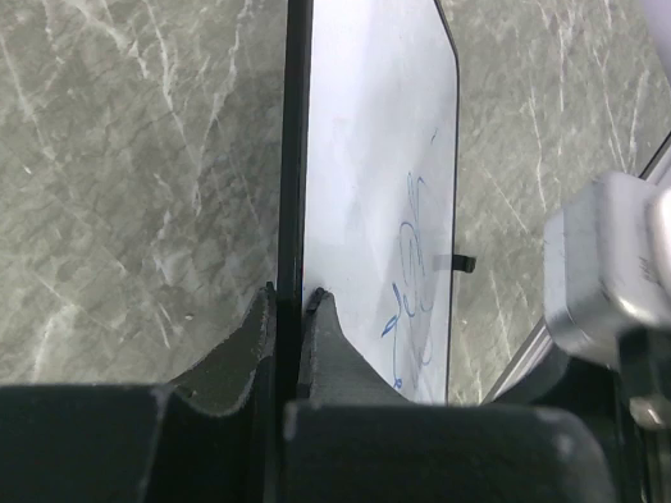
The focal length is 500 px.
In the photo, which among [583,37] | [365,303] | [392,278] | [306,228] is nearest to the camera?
[306,228]

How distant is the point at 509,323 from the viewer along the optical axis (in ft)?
1.576

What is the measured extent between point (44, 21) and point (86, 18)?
0.074 ft

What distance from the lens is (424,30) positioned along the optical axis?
277 mm

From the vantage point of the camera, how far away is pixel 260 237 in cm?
34.7

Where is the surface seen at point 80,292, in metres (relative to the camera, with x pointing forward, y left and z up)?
(0.289, 0.150, -0.024)

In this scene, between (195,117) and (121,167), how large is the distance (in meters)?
0.057

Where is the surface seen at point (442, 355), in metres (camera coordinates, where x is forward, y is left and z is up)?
(0.360, -0.076, -0.074)

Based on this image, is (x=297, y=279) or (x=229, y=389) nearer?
(x=229, y=389)

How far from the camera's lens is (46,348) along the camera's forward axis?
0.282 m

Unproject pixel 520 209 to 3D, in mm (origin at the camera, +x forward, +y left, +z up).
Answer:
(481, -176, 40)

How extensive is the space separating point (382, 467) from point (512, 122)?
48.7 cm

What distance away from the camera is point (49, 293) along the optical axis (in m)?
0.281

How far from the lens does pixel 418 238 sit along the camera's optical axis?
0.273 metres

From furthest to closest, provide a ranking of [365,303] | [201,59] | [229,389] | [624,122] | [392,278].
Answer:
[624,122]
[201,59]
[392,278]
[365,303]
[229,389]

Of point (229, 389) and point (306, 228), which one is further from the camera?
point (306, 228)

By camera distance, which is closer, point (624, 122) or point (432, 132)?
point (432, 132)

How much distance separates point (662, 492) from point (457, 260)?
288 mm

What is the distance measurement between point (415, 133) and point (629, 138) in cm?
43.0

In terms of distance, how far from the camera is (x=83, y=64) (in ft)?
0.931

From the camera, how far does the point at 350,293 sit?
172 millimetres

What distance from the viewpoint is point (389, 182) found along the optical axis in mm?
219
